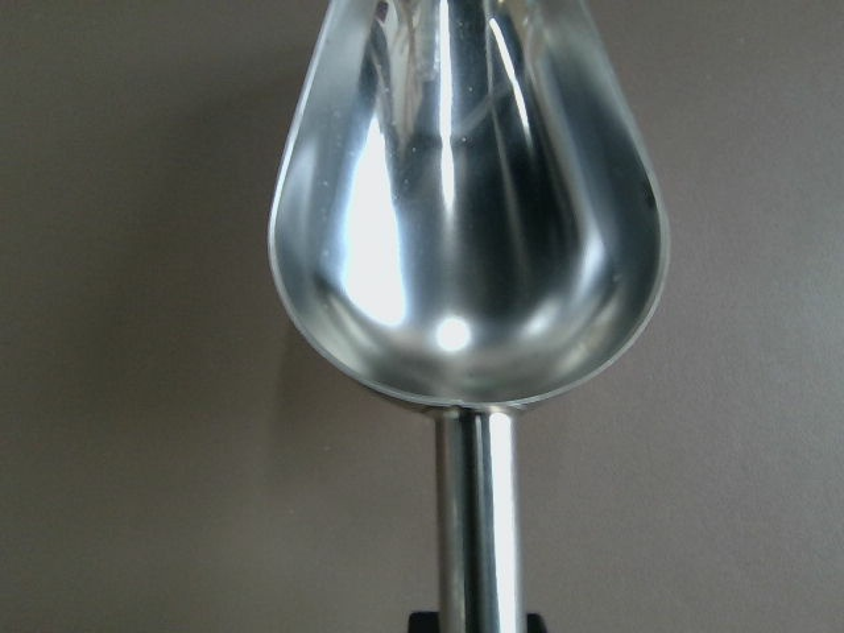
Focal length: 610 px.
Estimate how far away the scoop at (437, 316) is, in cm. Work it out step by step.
True span ~ 8.6 cm
Edges: (290, 316), (649, 316)
Apparent span = 649 - 290 = 359 px
Depth = focal length * true span / apparent span = 610 * 8.6 / 359 = 14.6 cm
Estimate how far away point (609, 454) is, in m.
0.20
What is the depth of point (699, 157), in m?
0.22
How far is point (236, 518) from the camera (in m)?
0.20
